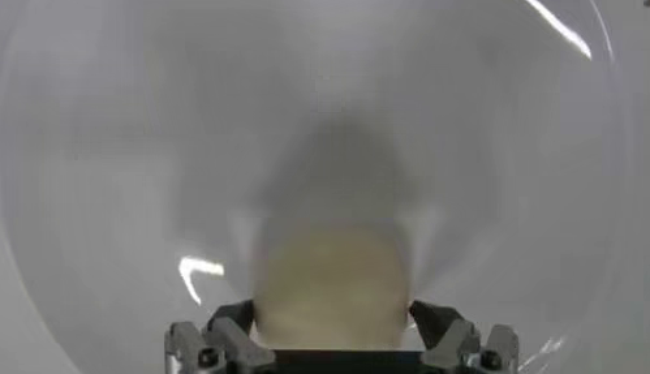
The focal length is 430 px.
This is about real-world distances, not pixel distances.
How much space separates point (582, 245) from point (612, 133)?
0.214 feet

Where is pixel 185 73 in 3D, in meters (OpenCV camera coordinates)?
(-0.073, -0.059, 0.223)

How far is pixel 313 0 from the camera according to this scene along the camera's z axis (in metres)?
0.222

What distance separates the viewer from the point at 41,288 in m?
0.226

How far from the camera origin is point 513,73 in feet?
0.774

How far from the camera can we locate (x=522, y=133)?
0.238 meters

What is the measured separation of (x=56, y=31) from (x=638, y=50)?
31.6cm

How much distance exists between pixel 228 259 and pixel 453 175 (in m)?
0.132

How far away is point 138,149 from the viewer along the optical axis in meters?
0.224

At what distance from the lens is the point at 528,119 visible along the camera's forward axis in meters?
0.238

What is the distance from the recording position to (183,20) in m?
0.221

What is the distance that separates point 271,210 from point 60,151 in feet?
0.379

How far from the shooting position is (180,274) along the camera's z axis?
229 mm

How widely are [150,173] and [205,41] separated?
7.5cm

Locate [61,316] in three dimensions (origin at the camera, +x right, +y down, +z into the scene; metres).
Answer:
(-0.145, 0.071, 0.227)

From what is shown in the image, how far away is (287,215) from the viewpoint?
24.1 centimetres

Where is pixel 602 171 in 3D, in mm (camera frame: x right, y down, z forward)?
(157, -9, 244)

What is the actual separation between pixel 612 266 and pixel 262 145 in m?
0.212
